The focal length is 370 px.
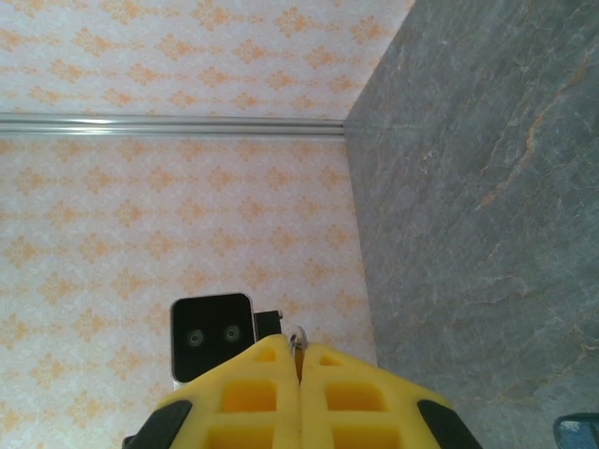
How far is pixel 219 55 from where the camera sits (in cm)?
62.6

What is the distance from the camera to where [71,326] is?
2.166ft

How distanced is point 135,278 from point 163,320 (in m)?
0.099

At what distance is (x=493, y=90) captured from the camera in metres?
0.374

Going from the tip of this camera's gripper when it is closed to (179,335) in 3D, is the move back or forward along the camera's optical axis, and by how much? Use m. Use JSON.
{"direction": "forward", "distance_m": 0.089}

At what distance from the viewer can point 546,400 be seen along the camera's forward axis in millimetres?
328

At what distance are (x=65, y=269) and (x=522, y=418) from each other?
749 millimetres

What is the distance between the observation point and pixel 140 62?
24.45 inches

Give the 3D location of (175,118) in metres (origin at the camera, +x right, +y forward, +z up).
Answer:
(-0.275, 0.785, 0.222)

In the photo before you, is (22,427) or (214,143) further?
(214,143)

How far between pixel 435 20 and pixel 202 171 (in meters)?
0.528

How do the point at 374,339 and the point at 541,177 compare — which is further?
the point at 374,339

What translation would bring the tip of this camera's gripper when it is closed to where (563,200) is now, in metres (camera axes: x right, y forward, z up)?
(0.218, 0.210, 0.053)

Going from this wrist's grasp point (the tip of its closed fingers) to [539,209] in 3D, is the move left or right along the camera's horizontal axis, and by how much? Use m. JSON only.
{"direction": "right", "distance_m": 0.212}

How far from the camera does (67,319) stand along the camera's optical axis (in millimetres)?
663

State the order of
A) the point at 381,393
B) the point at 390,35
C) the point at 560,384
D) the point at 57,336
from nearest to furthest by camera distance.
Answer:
the point at 381,393
the point at 560,384
the point at 390,35
the point at 57,336

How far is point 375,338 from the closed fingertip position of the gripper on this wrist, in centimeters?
64.4

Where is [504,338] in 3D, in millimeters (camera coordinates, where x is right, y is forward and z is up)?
(207, 373, -120)

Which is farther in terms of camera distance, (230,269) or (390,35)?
(230,269)

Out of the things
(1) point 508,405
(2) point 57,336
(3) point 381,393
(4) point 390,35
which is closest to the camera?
(3) point 381,393

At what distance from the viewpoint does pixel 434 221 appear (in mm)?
489

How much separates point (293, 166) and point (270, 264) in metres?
0.230

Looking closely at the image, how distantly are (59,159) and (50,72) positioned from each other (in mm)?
183

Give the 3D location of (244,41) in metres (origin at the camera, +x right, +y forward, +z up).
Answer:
(-0.097, 0.600, 0.296)

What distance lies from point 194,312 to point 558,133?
1.047ft

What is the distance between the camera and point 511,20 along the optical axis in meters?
0.348

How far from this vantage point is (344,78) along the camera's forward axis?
0.710 metres
